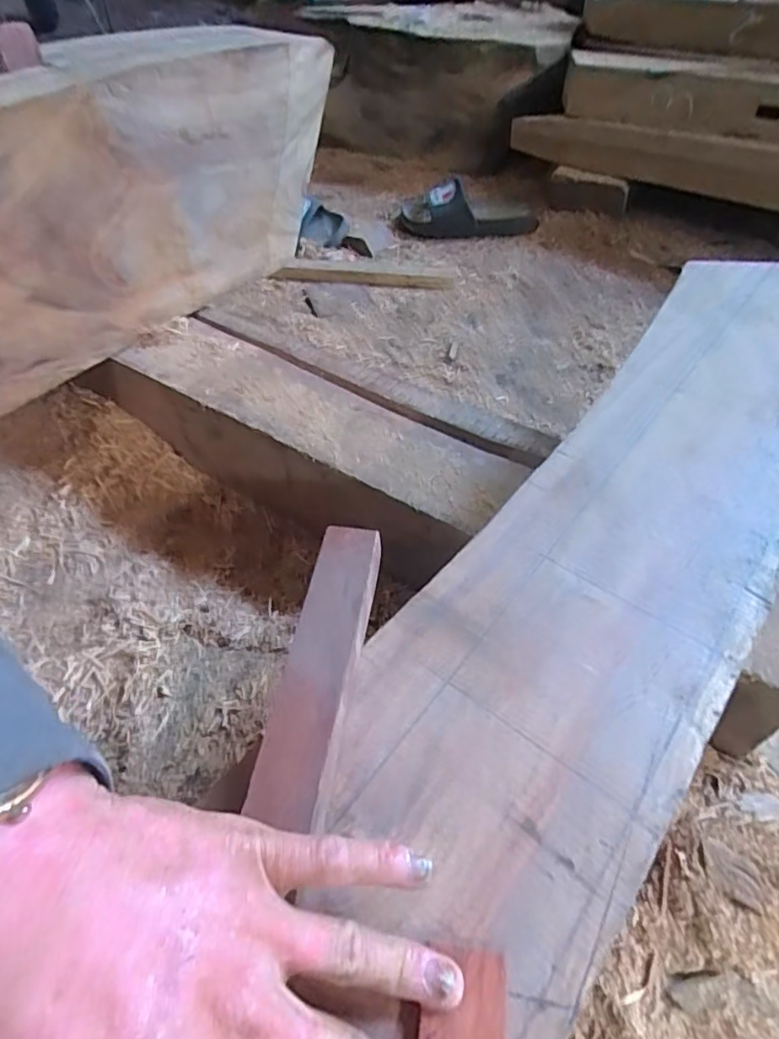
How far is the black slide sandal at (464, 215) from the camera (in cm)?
110.7
